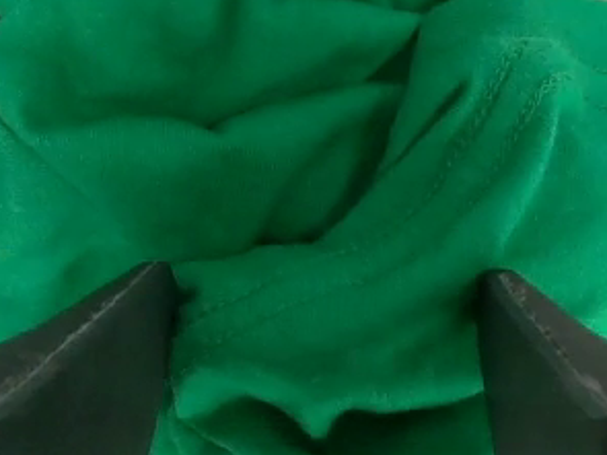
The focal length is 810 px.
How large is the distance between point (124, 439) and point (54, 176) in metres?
0.051

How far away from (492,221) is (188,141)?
57 millimetres

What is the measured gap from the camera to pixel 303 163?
0.157 m

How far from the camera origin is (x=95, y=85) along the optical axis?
148mm

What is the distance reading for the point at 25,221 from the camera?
6.00 inches

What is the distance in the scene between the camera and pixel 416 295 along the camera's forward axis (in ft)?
0.462

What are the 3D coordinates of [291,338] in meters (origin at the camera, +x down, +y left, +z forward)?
(0.019, 0.002, 0.141)

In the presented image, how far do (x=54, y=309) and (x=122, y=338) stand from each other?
0.050 meters

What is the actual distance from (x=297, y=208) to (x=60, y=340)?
0.208ft

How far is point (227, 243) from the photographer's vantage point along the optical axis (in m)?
0.157

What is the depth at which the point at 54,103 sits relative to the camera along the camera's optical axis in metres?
0.147

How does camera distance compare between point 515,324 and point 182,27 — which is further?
point 182,27

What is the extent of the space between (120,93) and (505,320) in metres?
0.081

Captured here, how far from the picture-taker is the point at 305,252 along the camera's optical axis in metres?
0.147

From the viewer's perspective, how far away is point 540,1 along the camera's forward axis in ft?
0.520

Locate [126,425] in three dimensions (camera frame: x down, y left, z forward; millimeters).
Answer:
(30, 27, 126)

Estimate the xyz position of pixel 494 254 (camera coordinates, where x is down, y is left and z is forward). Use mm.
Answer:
(5, -34, 142)

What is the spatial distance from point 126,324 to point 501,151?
0.070m

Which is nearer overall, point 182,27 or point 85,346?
point 85,346

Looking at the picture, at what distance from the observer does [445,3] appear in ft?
0.535

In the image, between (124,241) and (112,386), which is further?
(124,241)
